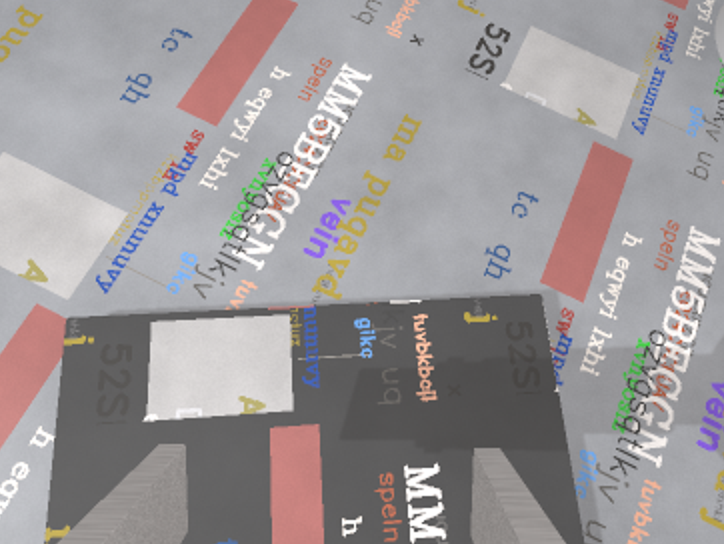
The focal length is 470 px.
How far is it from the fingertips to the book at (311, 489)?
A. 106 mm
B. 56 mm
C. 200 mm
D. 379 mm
B
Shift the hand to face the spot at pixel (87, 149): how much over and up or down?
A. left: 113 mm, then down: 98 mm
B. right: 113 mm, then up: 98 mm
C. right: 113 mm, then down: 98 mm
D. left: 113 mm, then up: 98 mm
D
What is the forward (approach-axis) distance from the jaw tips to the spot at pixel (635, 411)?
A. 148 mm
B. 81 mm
B
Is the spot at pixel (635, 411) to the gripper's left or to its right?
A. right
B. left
A
